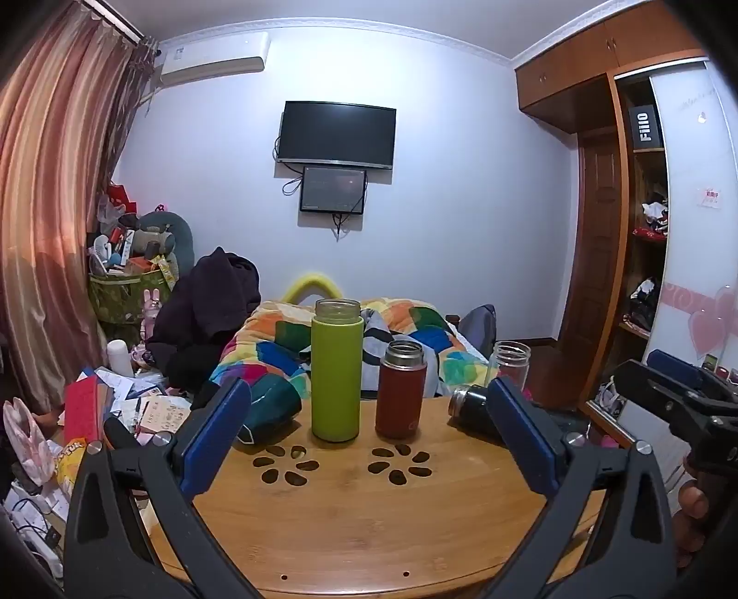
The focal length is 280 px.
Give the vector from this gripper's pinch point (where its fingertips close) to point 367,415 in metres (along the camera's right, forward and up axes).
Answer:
(-0.002, 0.271, -0.143)

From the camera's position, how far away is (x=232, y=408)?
91 mm

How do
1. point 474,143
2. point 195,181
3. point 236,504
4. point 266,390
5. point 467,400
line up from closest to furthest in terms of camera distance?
point 236,504, point 266,390, point 467,400, point 195,181, point 474,143

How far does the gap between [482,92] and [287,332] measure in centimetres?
220.6

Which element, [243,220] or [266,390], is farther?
[243,220]

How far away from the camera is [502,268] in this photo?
79.89 inches

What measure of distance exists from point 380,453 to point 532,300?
2.311 meters

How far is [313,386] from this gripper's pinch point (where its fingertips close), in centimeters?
22.0

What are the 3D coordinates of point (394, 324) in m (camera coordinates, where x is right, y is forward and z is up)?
(0.094, 1.055, -0.098)

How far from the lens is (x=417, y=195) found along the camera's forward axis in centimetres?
180.1

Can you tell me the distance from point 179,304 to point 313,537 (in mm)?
936

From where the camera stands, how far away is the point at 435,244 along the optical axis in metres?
1.902

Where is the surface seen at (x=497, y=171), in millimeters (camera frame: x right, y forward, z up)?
(970, 1834, 957)

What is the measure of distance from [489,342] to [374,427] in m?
1.674

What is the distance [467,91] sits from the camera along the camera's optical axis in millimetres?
1642

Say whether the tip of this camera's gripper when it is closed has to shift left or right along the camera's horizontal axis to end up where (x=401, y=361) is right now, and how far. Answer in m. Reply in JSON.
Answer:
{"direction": "right", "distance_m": 0.039}

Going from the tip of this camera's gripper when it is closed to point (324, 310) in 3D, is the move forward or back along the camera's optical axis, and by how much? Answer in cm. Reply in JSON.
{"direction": "forward", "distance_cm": 17.9}

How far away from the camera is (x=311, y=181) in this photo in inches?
63.79

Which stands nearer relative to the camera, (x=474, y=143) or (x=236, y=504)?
(x=236, y=504)

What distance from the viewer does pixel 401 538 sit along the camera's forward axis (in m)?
0.185

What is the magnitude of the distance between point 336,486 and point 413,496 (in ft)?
0.269

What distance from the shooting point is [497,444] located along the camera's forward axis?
1.063ft

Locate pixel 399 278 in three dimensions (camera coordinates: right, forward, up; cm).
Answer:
(20.6, 192.6, 13.1)

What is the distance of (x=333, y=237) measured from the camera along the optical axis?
1.795m

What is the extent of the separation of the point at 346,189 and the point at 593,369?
1833 mm

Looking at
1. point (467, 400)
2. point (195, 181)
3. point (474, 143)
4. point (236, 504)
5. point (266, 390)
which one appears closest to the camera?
point (236, 504)

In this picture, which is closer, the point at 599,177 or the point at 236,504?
the point at 236,504
